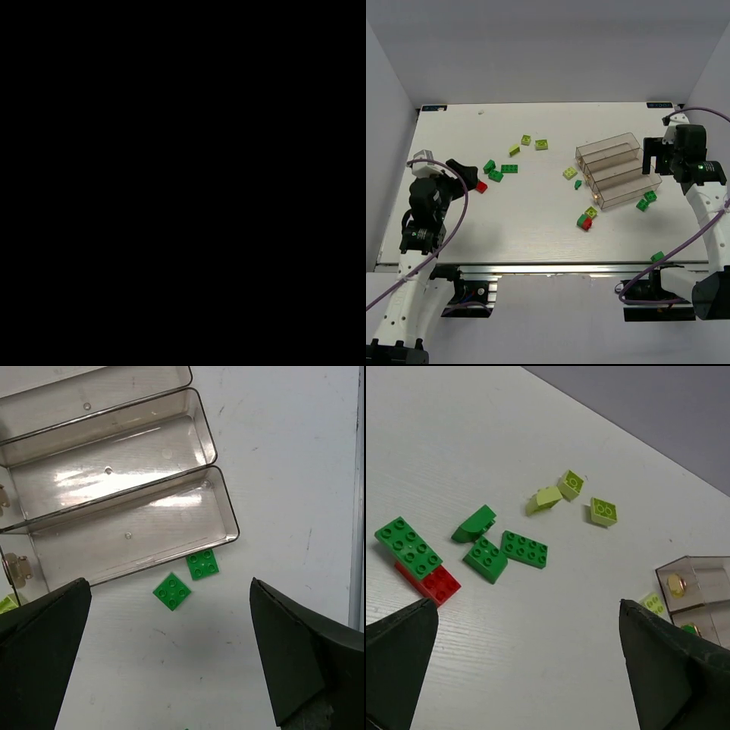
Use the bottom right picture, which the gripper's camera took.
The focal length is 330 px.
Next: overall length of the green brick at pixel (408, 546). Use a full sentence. A ruler laid along the green brick at pixel (408, 546) would read about 6.3 centimetres.
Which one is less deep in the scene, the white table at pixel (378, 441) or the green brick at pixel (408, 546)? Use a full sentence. Checking the white table at pixel (378, 441) against the green brick at pixel (408, 546), the one with less depth is the green brick.
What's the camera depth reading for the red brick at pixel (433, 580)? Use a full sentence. The red brick at pixel (433, 580) is at a depth of 33.7 centimetres.
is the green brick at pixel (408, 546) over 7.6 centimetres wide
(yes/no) No
